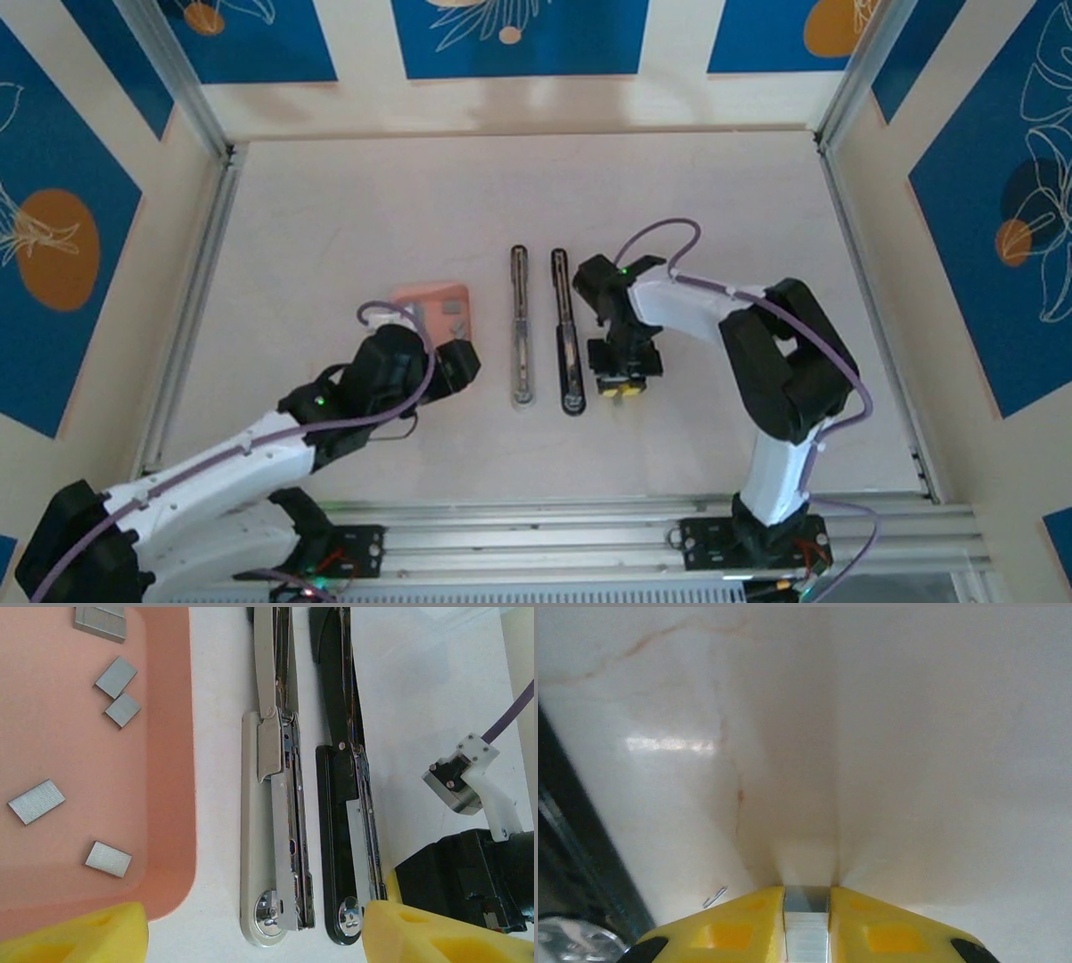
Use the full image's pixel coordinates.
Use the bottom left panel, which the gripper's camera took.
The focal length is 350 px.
How far must the arm move sideways so the gripper is aligned with the salmon-pink tray at column 173, row 753? Tell me briefly.
Answer: 0.040 meters left, approximately.
Robot, is the slim black-and-silver stapler at column 338, row 789 under 0.5 meters from your finger tips?
Answer: yes
Give the up/down error between the gripper's forward axis and the salmon-pink tray at column 173, row 753, measured in the wrist camera view. Tell me briefly.
Answer: About 0.011 meters up.
Is the staples at column 35, row 801 located on the left relative to the gripper in this image?
Answer: yes
The salmon-pink tray at column 173, row 753: still ahead of the fingertips after they advance 0.05 meters in the direction they face?
Answer: yes
